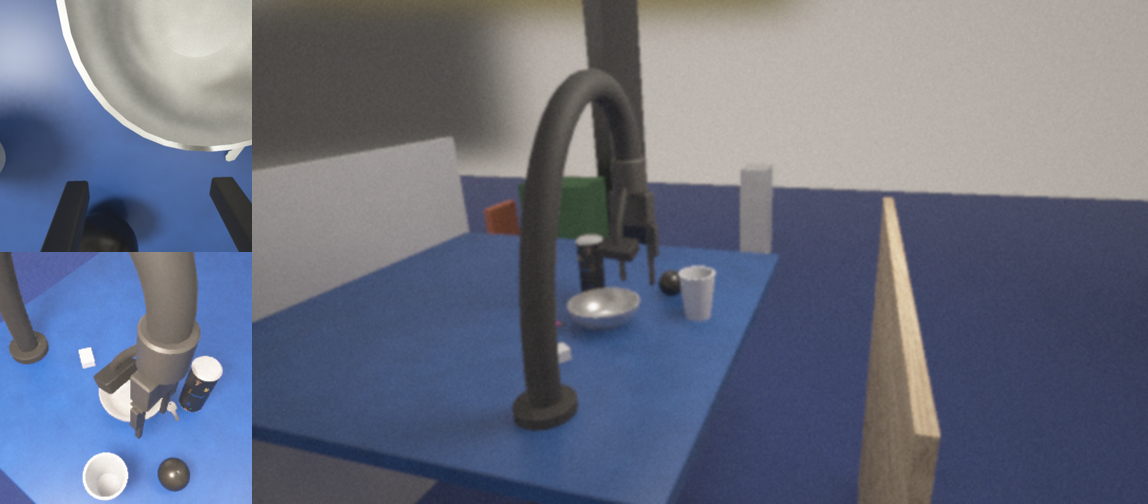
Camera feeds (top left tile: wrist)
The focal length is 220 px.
<question>With respect to the gripper, is the bowl located on the left or on the right?
Options: right | left</question>
<answer>right</answer>
<question>Along the approach axis only, how far from the fingertips to the bowl?
Options: 8.6 cm | 5.3 cm</question>
<answer>5.3 cm</answer>
<question>What is the up/down distance the TCP must travel in the tool frame to align with the bowl?
Options: down by 4.6 cm | up by 4.6 cm</question>
<answer>up by 4.6 cm</answer>
